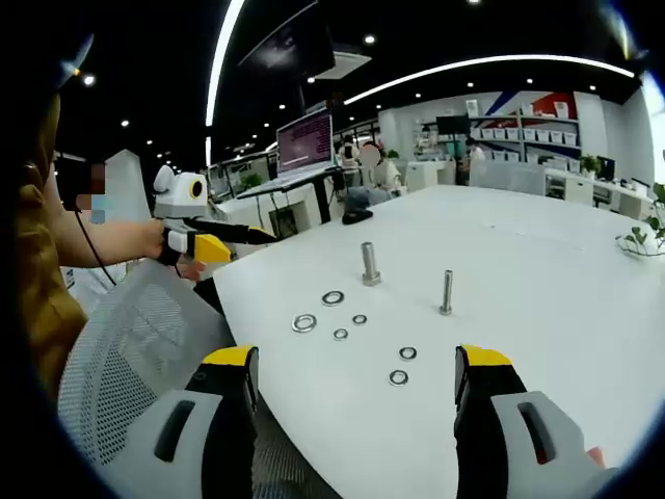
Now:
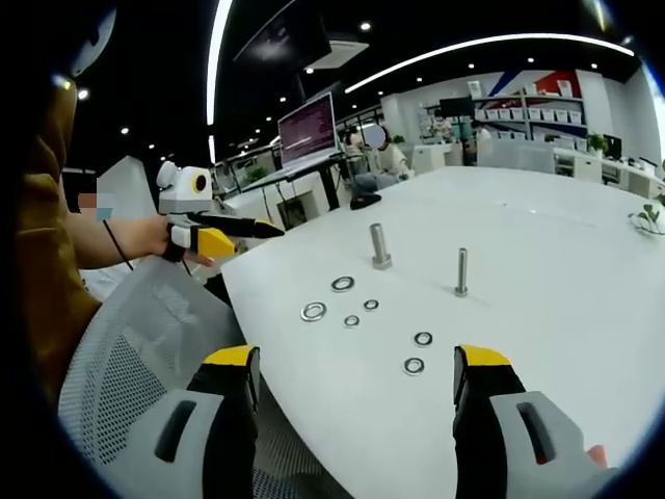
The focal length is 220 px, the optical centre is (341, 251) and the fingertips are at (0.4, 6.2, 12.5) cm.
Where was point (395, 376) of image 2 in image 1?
[380, 388]
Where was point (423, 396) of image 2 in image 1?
[408, 407]
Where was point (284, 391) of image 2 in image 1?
[276, 399]
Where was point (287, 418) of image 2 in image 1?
[279, 424]
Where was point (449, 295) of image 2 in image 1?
[434, 313]
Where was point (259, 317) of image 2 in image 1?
[251, 325]
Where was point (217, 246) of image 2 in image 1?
[213, 253]
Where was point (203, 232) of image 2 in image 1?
[199, 238]
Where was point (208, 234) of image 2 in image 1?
[204, 240]
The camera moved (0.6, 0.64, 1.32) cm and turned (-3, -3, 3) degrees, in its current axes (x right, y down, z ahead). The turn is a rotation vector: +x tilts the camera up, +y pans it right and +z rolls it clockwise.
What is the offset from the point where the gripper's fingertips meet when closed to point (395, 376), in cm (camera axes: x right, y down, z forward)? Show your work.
Same point in image 1: (380, 388)
Lens distortion: too large to triangulate
Depth ≈ 16.7 cm
Right of the camera ≈ 4.7 cm
Down from the camera ≈ 11.0 cm
Offset = (right, down, depth) - fingertips = (4.7, 11.0, 16.7) - (0.4, 6.2, 12.5) = (4.3, 4.8, 4.2) cm
If I closed now, would that point be between the fingertips? no
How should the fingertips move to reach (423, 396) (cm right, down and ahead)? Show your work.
Same point in image 1: (408, 407)
Lens distortion: too large to triangulate
Depth ≈ 14.1 cm
Right of the camera ≈ 6.6 cm
Down from the camera ≈ 11.8 cm
Offset = (right, down, depth) - fingertips = (6.6, 11.8, 14.1) - (0.4, 6.2, 12.5) = (6.2, 5.6, 1.6) cm
If I closed now, would that point be between the fingertips? no
